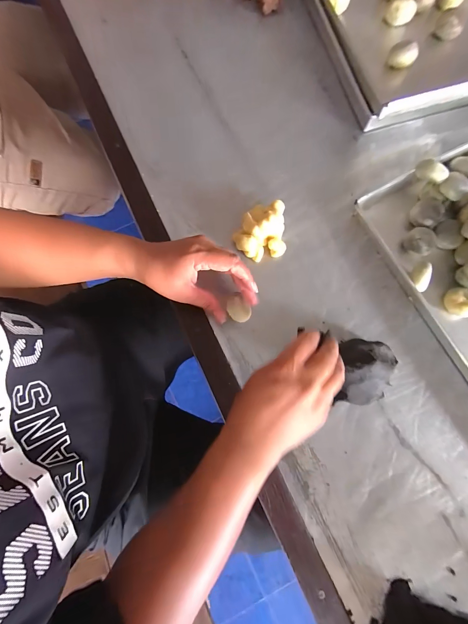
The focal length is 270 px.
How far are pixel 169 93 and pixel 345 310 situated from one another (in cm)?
46.3

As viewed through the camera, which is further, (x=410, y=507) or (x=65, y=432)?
(x=410, y=507)

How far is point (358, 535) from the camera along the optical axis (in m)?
0.316

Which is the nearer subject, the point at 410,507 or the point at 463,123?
the point at 410,507

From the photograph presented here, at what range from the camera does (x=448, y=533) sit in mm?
317

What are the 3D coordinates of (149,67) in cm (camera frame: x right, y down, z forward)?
(-14.7, -41.5, 50.2)

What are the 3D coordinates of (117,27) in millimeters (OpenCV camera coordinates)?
(-207, -494, 518)

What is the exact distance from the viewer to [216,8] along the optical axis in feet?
1.757

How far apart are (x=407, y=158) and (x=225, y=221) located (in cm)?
30.6

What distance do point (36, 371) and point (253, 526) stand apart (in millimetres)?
377

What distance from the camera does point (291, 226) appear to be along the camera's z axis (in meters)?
0.424

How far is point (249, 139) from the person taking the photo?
46.3cm

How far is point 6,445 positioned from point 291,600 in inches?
45.13

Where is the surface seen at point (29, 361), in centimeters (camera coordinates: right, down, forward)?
(-19.5, 4.9, 25.2)

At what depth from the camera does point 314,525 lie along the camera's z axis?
1.034ft

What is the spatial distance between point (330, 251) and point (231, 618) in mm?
1213

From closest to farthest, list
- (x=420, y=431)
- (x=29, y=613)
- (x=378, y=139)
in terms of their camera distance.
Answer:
(x=29, y=613) < (x=420, y=431) < (x=378, y=139)

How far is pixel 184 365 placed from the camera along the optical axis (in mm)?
1071

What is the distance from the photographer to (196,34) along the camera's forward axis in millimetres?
508

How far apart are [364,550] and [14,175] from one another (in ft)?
2.960

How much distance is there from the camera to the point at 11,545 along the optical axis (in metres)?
0.164

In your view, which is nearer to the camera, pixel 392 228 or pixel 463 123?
pixel 392 228

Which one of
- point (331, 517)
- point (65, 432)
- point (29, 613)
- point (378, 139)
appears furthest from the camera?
point (378, 139)
